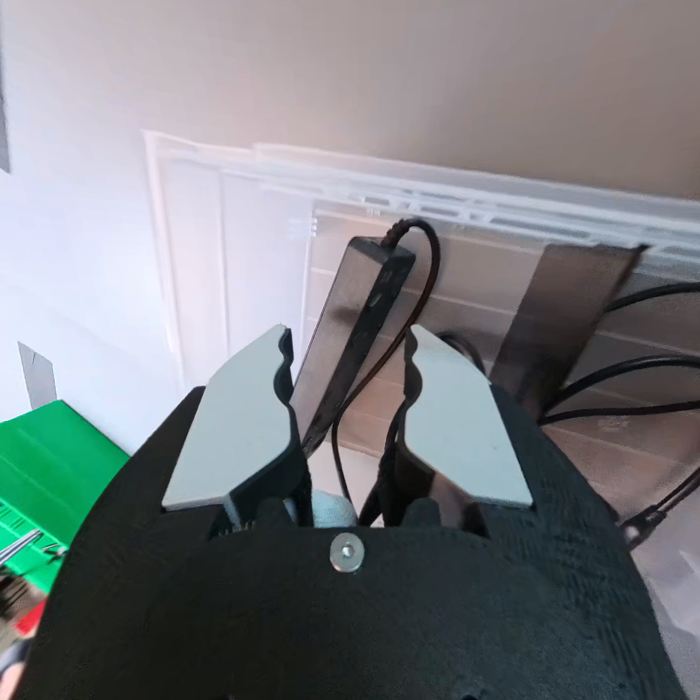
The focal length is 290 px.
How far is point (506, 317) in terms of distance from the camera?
0.563ft

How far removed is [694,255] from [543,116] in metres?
0.095

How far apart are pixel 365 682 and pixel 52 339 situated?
0.415 m

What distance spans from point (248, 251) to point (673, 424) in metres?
0.284

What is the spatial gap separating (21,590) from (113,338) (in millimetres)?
5171

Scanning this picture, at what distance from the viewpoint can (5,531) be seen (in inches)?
15.57

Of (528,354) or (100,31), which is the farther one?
(100,31)

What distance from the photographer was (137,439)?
0.355 m

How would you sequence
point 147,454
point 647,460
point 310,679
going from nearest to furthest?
point 310,679 < point 147,454 < point 647,460

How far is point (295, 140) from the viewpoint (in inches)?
6.50

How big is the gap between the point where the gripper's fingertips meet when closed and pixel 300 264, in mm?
77

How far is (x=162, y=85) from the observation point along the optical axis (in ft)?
0.563

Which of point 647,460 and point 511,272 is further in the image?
point 647,460

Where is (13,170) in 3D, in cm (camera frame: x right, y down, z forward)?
(-25.8, -13.8, 22.5)

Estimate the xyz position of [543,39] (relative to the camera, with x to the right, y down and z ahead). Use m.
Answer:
(0.082, -0.131, 0.124)

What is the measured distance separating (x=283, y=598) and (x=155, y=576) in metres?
0.023

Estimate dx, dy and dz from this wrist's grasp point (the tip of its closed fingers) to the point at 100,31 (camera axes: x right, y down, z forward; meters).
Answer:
(-0.142, -0.172, 0.024)

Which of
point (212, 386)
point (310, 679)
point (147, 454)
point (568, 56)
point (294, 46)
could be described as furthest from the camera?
point (294, 46)

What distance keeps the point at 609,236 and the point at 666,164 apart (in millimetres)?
82

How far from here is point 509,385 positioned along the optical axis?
0.504ft

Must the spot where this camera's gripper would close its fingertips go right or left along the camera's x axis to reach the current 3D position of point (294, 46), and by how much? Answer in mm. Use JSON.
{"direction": "left", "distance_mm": 27}

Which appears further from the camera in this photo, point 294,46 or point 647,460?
point 647,460

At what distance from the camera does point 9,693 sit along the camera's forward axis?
10.54 inches

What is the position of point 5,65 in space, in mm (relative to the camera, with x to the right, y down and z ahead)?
(-224, -185, 191)

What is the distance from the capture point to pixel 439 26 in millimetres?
131

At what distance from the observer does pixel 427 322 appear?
187 millimetres

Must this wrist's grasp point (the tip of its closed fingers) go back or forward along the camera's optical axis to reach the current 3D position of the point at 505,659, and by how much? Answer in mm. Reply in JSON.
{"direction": "back", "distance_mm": 105}
